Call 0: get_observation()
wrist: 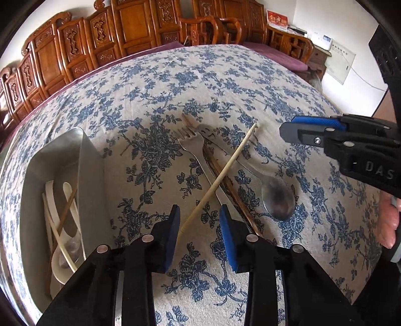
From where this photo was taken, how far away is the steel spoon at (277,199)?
~149 millimetres
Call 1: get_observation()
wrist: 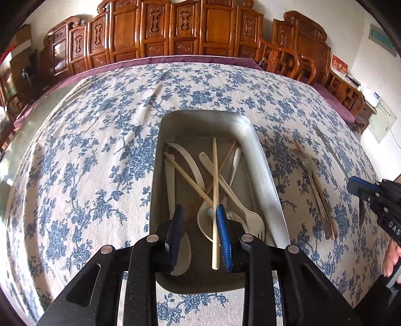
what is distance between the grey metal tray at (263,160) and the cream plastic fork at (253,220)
~68 millimetres
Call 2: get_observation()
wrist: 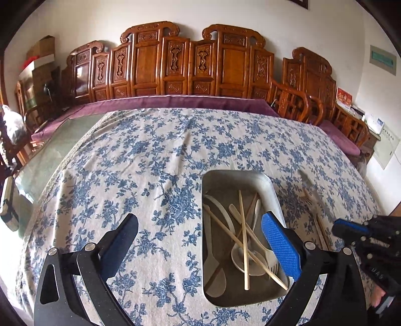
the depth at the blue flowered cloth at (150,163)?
~346 millimetres
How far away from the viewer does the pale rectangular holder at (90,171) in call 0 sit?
~129 millimetres
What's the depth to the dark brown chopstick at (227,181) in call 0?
~160 millimetres
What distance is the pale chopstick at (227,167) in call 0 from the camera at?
~164 millimetres
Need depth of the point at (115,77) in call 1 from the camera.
~397 millimetres
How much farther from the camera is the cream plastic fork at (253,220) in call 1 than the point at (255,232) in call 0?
24 millimetres
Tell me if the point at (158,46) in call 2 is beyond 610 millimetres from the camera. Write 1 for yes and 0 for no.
1
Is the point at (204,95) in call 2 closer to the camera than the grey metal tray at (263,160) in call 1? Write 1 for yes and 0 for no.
0
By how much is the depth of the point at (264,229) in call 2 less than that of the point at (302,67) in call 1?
403 millimetres
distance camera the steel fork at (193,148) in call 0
~166 millimetres
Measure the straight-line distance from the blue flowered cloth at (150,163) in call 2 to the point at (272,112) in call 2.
~957 millimetres
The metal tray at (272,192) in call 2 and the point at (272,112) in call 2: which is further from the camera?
The point at (272,112) in call 2
